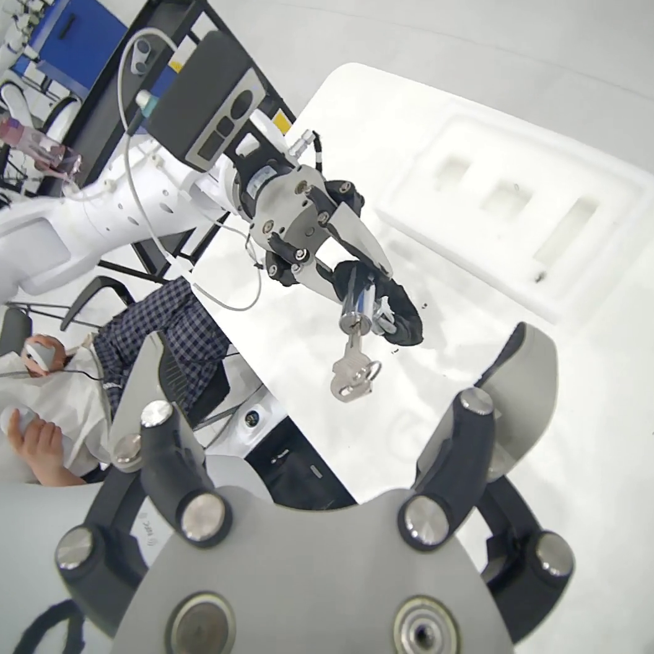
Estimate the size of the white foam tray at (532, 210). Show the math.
Real size ~ 30.5 cm
Edge pixels: (422, 140), (613, 256)
Apparent size = sqrt((613 - 422)**2 + (256 - 140)**2) = 223 px
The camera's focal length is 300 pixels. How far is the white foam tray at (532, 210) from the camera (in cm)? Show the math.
Distance = focal length * real size / apparent size = 300 * 30.5 / 223 = 41.0 cm
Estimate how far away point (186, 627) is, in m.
0.043
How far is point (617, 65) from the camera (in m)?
0.804
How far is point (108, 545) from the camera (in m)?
0.063
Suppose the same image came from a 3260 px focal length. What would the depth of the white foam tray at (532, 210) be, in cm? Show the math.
Distance = focal length * real size / apparent size = 3260 * 30.5 / 223 = 445.9 cm
